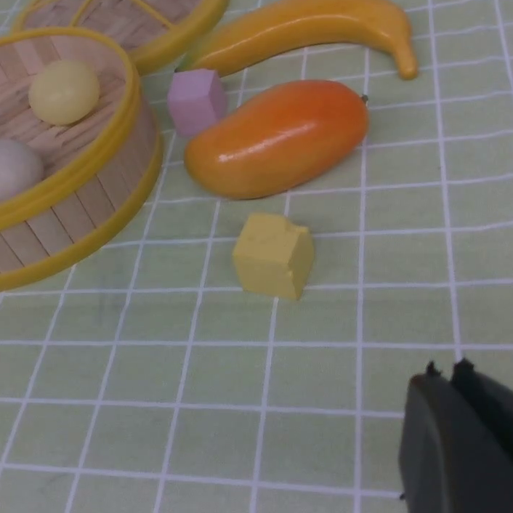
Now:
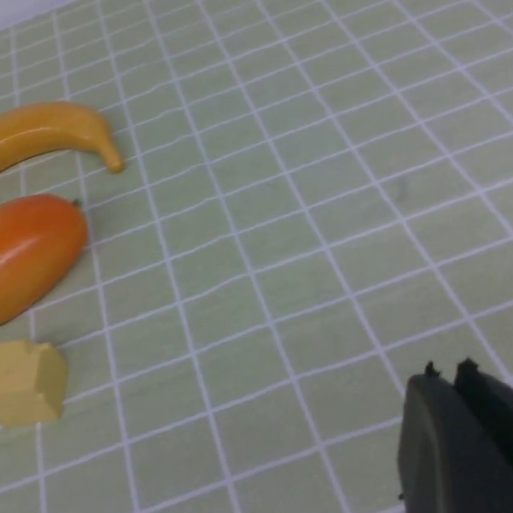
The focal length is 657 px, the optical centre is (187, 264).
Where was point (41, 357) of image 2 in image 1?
[299, 239]
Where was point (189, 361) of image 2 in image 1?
[445, 290]
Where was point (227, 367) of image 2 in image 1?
[486, 306]
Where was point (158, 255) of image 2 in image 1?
[434, 175]
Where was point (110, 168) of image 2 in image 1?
[402, 73]
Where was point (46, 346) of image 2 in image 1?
[304, 230]
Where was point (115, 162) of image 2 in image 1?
[408, 68]
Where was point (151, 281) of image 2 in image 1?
[421, 199]
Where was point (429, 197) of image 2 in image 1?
out of view
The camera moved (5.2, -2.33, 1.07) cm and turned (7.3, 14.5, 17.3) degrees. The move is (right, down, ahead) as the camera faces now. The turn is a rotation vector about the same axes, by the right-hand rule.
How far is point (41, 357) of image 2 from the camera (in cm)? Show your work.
In image 1: (299, 239)
Lens distortion: small
Corrected for the turn = (299, 239) rotated by (-7.3, -14.5, -17.3) degrees = (134, 315)
Parallax in x = 134 - 41 = 93 px
Pixels from centre = 134 - 187 = -53 px
Depth = (focal length * move right - pixels from centre * move ahead) / parallax = (657 * 5.2 - (-53) * 1.07) / 93 = (3416.4 - (-56.71)) / 93 = 3473.11 / 93 = 37.3 cm
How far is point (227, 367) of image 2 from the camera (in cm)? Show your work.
In image 1: (486, 306)
Lens distortion: small
Corrected for the turn = (486, 306) rotated by (-7.3, -14.5, -17.3) degrees = (317, 322)
Parallax in x = 317 - 227 = 90 px
Pixels from centre = 317 - 187 = 130 px
Depth = (focal length * move right - pixels from centre * move ahead) / parallax = (657 * 5.2 - 130 * 1.07) / 90 = (3416.4 - 139.1) / 90 = 3277.3 / 90 = 36.4 cm
